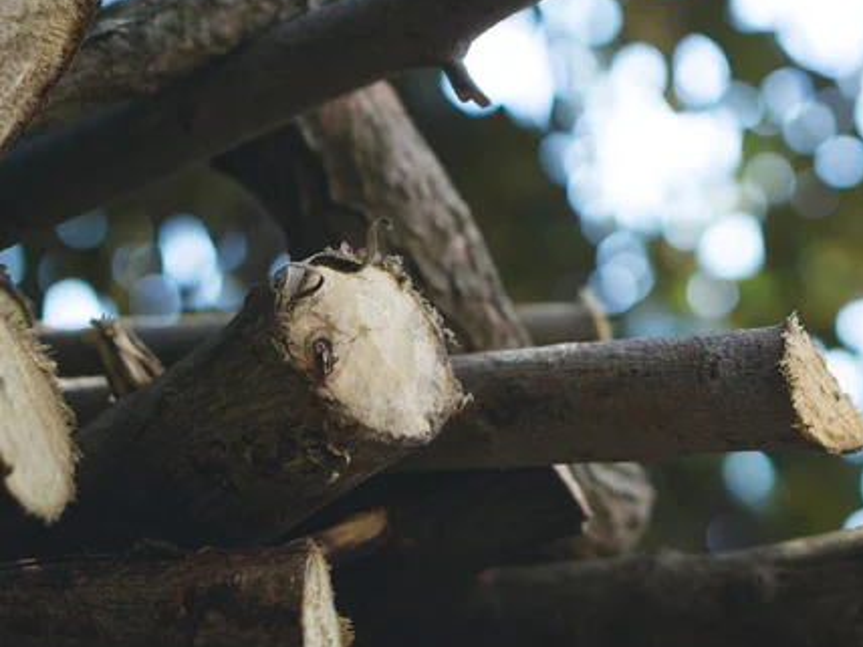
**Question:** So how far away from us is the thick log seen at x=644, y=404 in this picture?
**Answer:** around 102.9 cm

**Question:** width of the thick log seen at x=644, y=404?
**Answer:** around 7.7 cm

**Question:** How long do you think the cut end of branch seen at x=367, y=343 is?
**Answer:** around 10.4 cm

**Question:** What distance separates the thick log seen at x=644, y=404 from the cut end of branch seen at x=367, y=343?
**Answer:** around 17.3 cm

